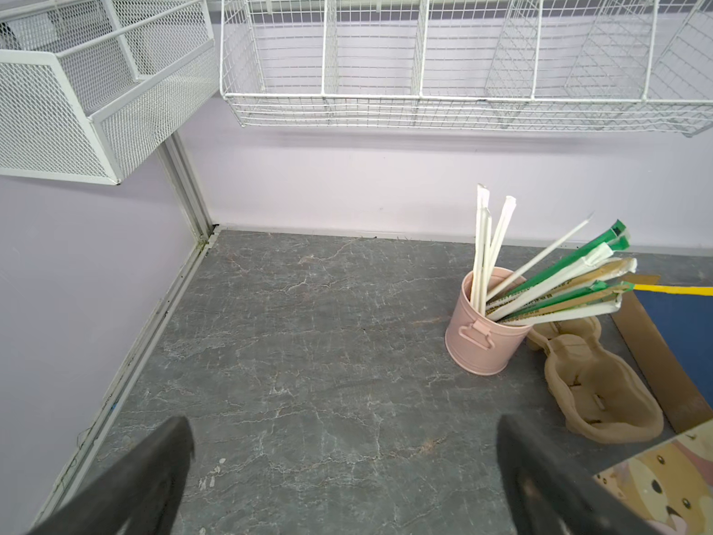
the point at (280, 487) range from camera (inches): 14
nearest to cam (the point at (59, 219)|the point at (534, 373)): point at (59, 219)
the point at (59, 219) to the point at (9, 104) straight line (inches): 8
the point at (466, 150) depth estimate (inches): 22
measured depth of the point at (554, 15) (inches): 16
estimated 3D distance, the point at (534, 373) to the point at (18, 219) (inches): 27
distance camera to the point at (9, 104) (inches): 9
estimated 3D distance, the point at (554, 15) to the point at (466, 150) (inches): 8
